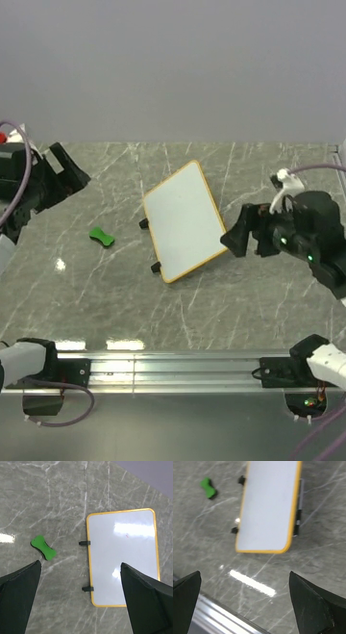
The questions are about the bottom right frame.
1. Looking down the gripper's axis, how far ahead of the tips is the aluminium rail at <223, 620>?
The axial distance from the jaws to the aluminium rail at <223, 620> is 6.8 centimeters.
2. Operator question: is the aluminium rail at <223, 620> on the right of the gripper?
No.
